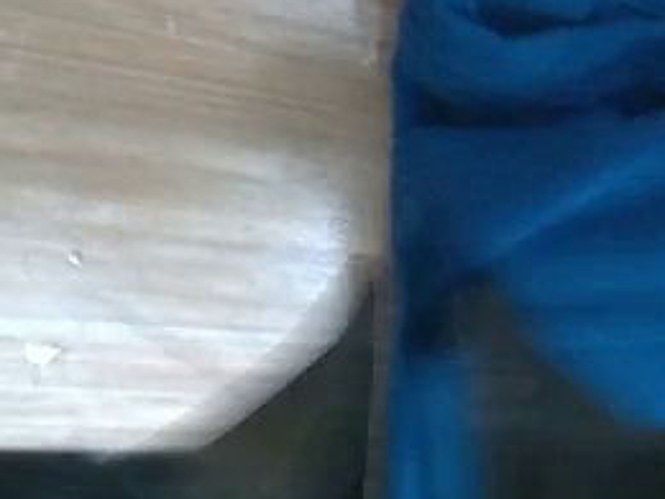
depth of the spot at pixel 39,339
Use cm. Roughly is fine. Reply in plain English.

It's 17 cm away.

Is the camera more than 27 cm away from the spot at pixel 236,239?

no

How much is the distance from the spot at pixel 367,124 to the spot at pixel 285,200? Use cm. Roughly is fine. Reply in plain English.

2 cm or so.

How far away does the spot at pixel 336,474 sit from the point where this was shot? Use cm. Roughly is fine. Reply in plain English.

It's roughly 8 cm from the lens.

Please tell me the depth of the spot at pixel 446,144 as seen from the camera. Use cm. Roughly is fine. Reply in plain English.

Around 16 cm.

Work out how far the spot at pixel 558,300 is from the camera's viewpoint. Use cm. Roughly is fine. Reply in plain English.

Approximately 17 cm.

